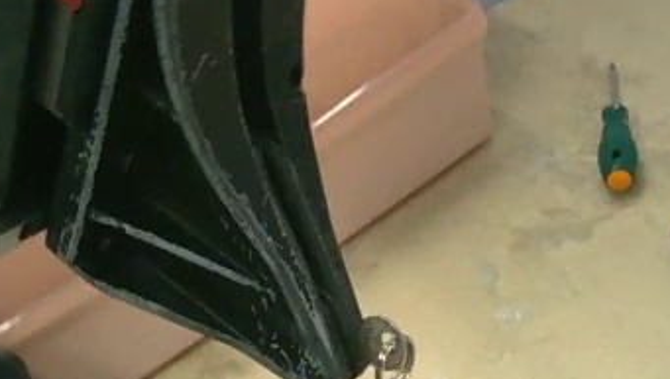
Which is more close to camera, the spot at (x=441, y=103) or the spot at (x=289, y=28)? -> the spot at (x=289, y=28)
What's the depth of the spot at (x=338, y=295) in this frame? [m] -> 0.221 metres
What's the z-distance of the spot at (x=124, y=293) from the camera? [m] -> 0.226 metres
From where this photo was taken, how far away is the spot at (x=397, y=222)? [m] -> 0.665 metres
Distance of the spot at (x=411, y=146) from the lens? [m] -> 0.642 metres
